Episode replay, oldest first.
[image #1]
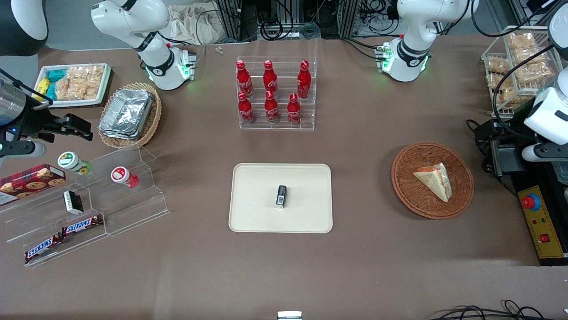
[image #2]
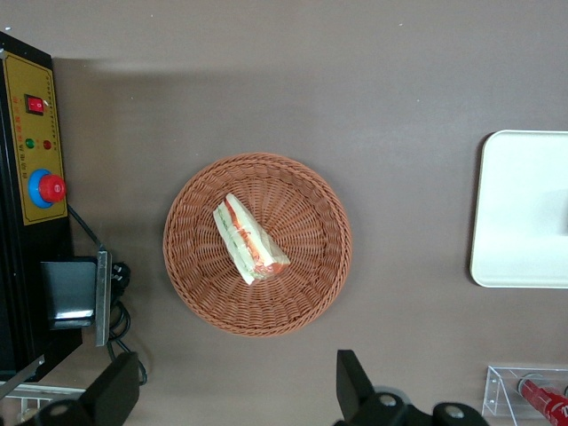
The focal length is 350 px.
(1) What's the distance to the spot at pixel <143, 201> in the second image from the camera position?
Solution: 58 centimeters
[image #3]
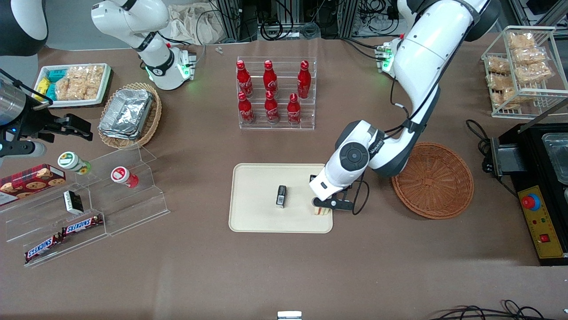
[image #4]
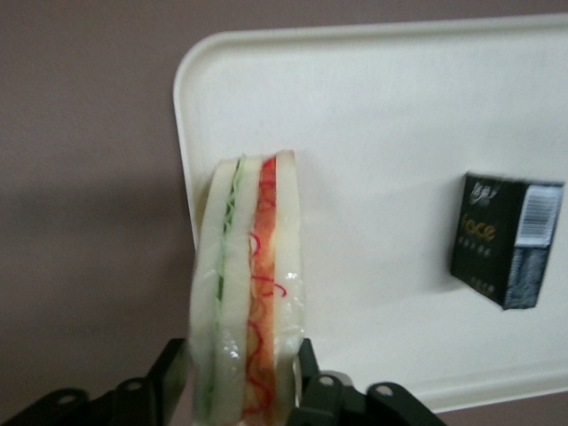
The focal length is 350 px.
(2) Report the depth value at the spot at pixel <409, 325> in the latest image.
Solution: 25 centimeters
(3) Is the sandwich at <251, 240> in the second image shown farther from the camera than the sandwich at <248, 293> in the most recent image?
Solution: Yes
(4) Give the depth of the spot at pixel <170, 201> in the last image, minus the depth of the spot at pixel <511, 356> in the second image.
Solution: -40 centimeters
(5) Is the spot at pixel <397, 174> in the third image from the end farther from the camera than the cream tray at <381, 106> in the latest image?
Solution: Yes
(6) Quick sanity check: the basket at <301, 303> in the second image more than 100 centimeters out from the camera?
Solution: No
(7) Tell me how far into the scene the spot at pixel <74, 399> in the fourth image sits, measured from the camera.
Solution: 10 centimeters
